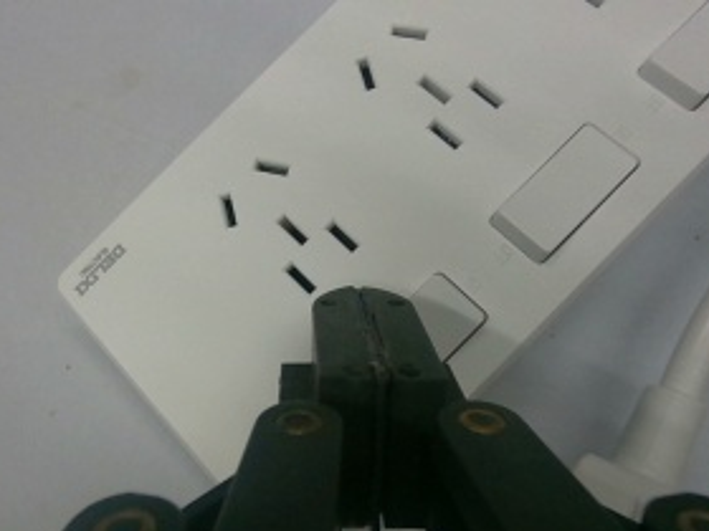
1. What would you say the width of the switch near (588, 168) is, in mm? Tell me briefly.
The span of the switch near (588, 168) from edge to edge is 13 millimeters.
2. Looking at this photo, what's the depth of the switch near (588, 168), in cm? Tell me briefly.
In this image, the depth of the switch near (588, 168) is roughly 11 centimeters.
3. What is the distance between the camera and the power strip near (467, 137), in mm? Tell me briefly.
Along the camera's viewing axis, the power strip near (467, 137) is 119 millimeters out.
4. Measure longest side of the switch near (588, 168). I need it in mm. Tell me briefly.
The longest side of the switch near (588, 168) is approximately 30 millimeters.
